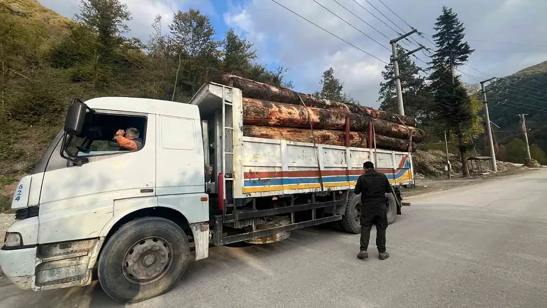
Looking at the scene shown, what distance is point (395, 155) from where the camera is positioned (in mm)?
6930

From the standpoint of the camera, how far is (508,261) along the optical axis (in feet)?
12.4

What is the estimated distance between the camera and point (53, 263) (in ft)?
8.57

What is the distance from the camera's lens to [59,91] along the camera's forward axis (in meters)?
11.1

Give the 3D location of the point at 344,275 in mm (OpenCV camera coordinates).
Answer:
(968, 1659, 3467)

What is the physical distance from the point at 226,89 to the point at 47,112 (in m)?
10.6

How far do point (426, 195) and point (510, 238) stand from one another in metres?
8.67

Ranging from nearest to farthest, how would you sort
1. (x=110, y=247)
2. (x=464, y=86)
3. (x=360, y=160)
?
(x=110, y=247) → (x=360, y=160) → (x=464, y=86)

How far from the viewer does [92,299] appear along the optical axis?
300cm

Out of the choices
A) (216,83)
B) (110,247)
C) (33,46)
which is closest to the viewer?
(110,247)

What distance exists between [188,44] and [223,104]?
640 inches

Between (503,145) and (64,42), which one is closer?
(64,42)

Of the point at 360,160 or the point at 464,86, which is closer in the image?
the point at 360,160

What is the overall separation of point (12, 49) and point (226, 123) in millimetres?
14586

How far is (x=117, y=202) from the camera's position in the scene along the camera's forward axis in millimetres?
2918

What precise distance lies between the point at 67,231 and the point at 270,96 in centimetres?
350

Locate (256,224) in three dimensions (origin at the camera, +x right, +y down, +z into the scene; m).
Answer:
(-0.28, 1.15, 4.12)

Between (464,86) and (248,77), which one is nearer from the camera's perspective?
(248,77)

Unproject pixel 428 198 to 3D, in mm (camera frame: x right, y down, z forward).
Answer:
(7188, 2080, 11750)

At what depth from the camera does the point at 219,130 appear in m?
4.25

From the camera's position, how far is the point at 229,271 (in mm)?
3732

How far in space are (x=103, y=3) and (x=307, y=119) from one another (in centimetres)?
1720

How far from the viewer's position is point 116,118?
3281mm
